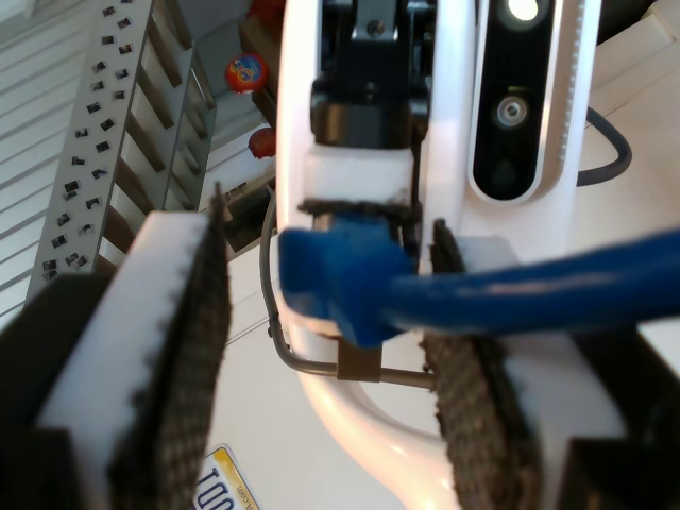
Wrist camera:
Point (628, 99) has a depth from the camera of 170 cm.
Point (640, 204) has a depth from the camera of 159 cm.
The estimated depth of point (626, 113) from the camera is 169 cm.
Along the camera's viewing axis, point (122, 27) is 299 cm out.
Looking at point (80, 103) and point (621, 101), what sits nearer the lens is point (621, 101).
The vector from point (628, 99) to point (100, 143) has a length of 228 cm.
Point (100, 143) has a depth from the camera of 300 cm.
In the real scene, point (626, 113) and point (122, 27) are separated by 228 cm, point to point.
